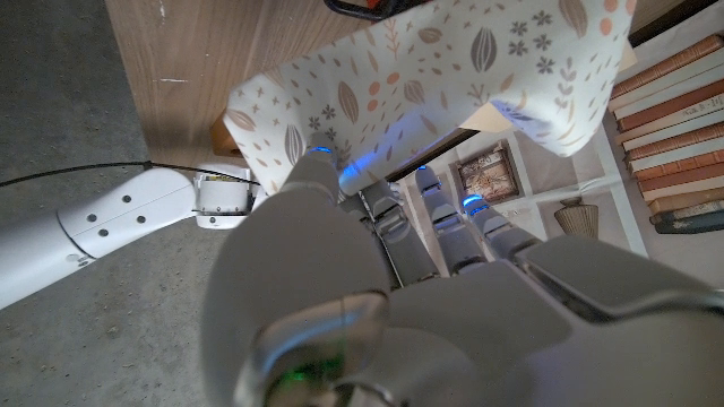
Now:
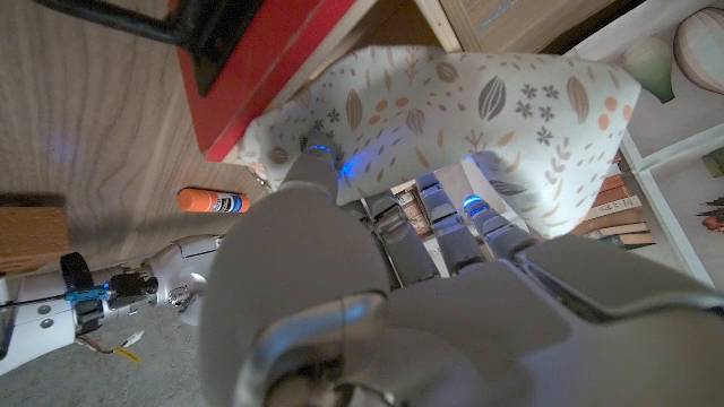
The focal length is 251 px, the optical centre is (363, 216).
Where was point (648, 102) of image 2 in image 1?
out of view
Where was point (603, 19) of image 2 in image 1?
out of view
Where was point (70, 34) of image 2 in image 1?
out of view
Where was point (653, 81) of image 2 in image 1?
out of view
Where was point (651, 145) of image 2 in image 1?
out of view
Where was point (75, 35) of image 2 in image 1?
out of view
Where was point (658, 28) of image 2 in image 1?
out of view
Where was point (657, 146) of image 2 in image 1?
out of view
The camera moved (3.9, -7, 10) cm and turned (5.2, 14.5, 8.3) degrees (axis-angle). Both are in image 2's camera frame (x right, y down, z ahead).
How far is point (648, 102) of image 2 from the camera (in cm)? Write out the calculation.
Match in image 1: out of view, so can't triangulate
Estimated depth ≈ 34.3 cm
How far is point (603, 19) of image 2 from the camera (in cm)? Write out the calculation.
Match in image 1: out of view, so can't triangulate
Estimated depth ≈ 37.1 cm
